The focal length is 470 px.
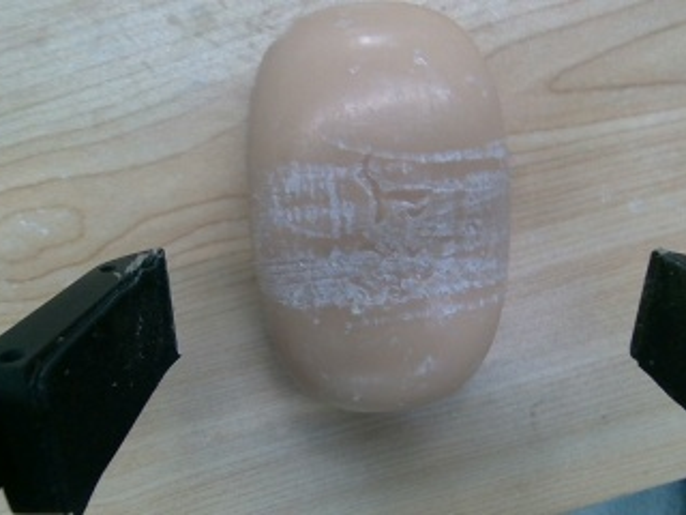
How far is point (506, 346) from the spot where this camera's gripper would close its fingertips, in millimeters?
46

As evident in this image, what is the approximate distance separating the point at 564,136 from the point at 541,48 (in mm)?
23

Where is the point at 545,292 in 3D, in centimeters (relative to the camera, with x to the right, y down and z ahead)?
(5.7, 1.0, 12.8)

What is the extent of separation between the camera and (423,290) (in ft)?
0.322

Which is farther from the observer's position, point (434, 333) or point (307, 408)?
point (307, 408)

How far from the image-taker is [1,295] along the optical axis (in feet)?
0.391

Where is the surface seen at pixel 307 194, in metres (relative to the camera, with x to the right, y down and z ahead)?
(-0.007, -0.013, 0.093)

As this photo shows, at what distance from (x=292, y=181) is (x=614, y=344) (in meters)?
0.106

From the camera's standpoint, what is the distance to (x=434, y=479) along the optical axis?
0.138 m

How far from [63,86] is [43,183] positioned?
0.023 meters

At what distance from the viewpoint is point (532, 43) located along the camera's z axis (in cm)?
11.4

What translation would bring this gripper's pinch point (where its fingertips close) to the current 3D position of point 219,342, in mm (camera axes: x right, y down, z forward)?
(-45, 21, 14)

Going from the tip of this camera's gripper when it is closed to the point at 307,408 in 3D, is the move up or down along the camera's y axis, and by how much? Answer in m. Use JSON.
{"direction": "down", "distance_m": 0.041}

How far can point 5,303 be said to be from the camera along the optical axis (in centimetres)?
12.0

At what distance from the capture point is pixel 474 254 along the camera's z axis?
9.8 cm

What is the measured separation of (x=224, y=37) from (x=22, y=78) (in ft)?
0.155

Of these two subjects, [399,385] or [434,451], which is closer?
[399,385]

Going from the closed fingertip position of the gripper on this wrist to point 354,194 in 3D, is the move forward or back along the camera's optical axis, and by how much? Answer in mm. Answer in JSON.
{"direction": "back", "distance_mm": 19}

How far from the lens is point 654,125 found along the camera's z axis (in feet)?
0.394

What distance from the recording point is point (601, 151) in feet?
0.397

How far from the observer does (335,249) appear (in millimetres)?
96

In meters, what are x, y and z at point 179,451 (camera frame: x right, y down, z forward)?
(-0.046, 0.055, 0.132)

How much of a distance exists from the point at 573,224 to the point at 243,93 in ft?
0.304

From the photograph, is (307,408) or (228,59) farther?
(307,408)

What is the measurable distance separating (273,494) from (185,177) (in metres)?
0.093
